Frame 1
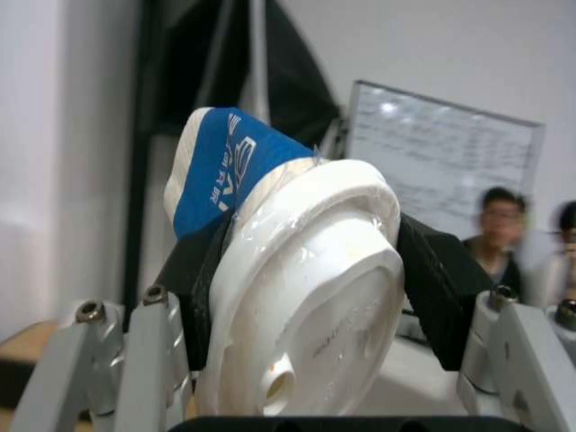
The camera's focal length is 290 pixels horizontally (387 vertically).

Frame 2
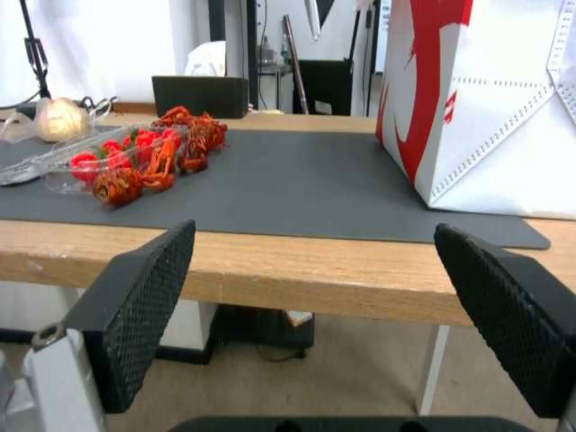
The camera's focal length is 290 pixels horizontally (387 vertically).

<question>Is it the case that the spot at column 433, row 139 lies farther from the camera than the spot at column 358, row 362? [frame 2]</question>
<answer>No.</answer>
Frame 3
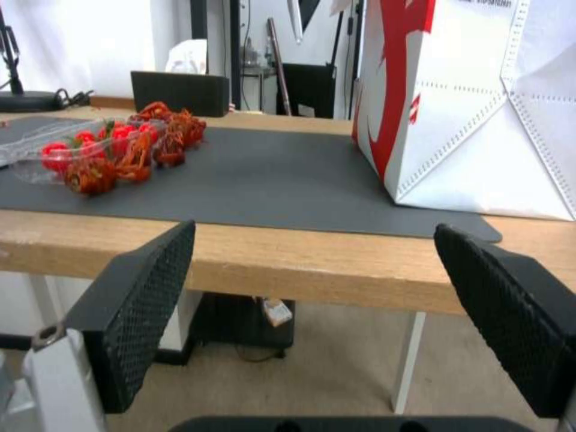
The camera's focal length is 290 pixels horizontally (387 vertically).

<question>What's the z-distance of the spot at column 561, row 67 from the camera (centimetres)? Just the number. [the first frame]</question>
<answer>223</answer>
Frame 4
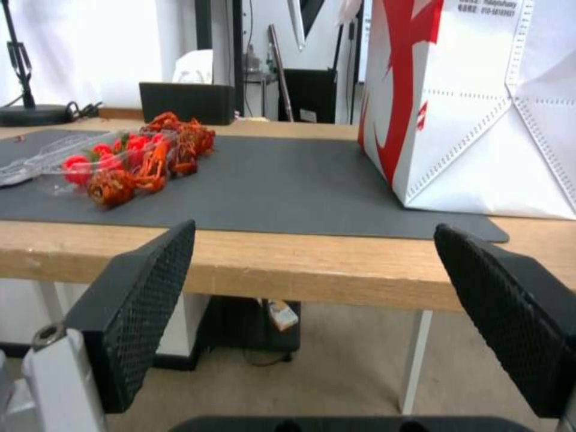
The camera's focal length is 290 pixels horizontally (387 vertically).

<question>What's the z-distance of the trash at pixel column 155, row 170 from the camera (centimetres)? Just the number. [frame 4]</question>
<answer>38</answer>
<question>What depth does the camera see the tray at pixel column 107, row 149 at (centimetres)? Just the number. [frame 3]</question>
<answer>35</answer>
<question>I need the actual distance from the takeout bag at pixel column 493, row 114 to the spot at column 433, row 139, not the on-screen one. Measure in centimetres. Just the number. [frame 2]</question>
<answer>5</answer>
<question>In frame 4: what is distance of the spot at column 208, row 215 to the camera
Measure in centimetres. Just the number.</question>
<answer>31</answer>
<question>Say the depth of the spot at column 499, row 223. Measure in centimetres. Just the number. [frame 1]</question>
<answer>141</answer>
